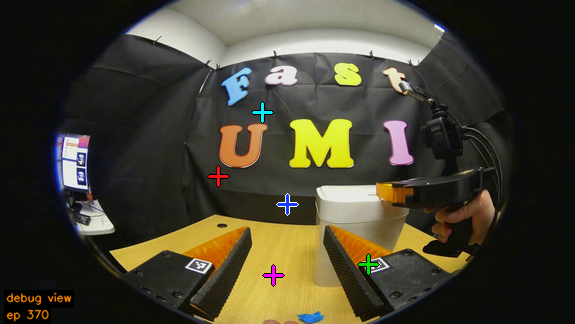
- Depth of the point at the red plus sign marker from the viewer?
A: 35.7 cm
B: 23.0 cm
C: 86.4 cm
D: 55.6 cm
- C
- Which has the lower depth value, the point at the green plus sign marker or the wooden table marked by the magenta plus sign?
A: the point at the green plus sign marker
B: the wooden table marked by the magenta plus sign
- A
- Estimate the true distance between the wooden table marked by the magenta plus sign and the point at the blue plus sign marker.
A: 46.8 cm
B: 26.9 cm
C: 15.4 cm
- A
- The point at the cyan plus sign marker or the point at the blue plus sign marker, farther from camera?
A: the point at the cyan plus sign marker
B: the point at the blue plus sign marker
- A
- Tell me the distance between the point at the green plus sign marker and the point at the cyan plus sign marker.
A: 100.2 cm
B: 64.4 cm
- A
